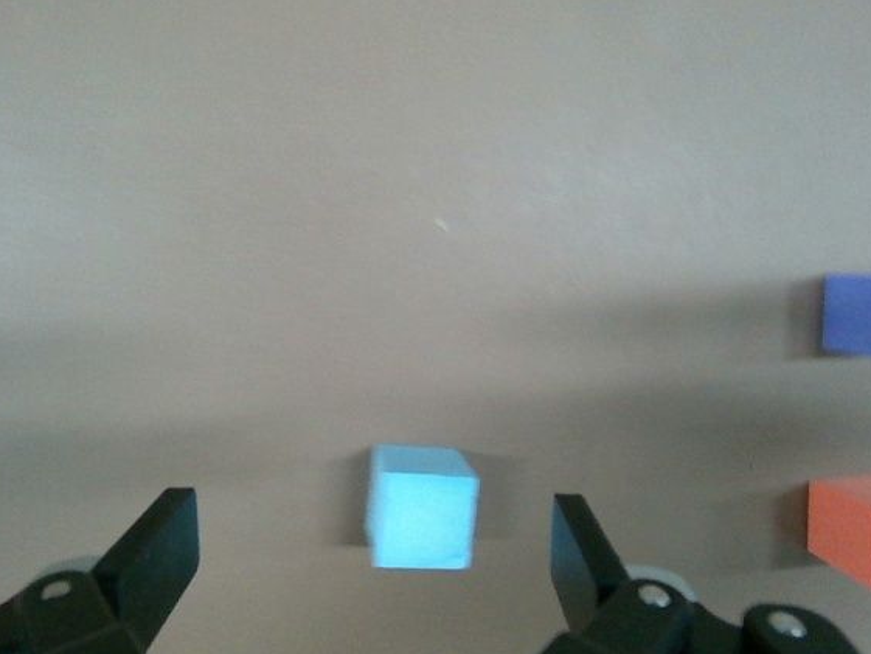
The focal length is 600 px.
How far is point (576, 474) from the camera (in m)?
0.434
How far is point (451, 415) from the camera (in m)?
0.418
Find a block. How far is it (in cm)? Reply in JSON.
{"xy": [424, 505], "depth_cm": 36.1}
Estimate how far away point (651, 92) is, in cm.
42.4
